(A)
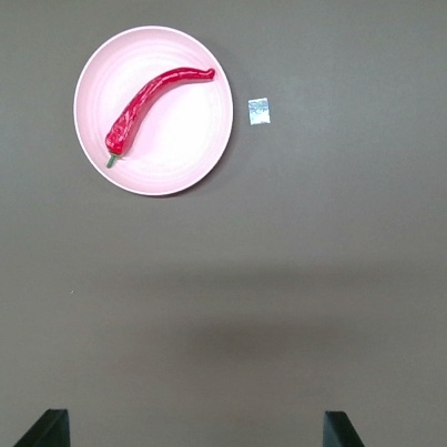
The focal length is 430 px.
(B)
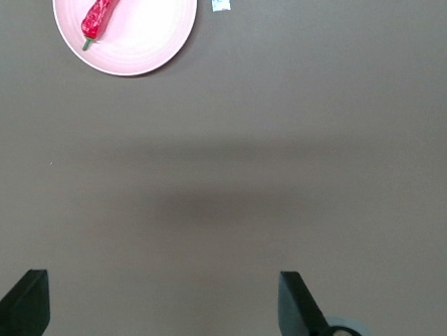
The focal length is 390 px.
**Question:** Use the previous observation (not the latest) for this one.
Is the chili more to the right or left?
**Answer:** Left

